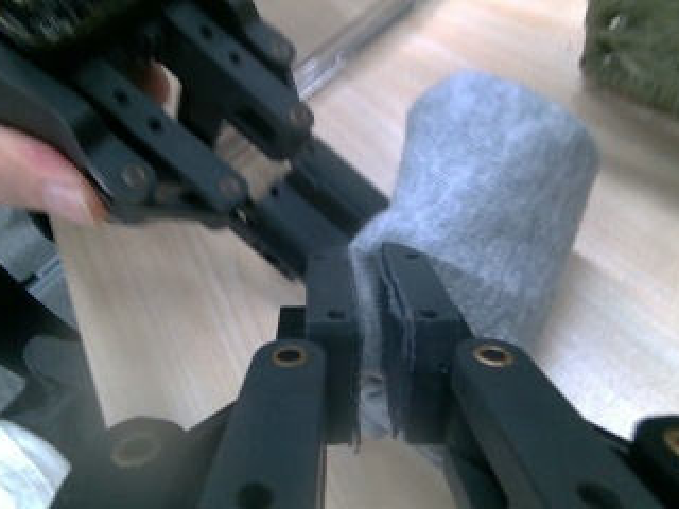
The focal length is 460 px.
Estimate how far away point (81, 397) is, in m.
0.26
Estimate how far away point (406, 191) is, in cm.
9.4
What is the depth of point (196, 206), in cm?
11.6
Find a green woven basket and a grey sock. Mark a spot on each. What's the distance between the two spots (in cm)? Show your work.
Green woven basket: at (677, 51), depth ≈ 12.2 cm
Grey sock: at (499, 164), depth ≈ 8.7 cm
Offset in the image plane ≈ 7.1 cm
Depth offset = 12.2 - 8.7 = 3.5 cm
Straight-line distance = √(offset in the image plane² + depth offset²) = √(7.1² + 3.5²) = 7.9 cm
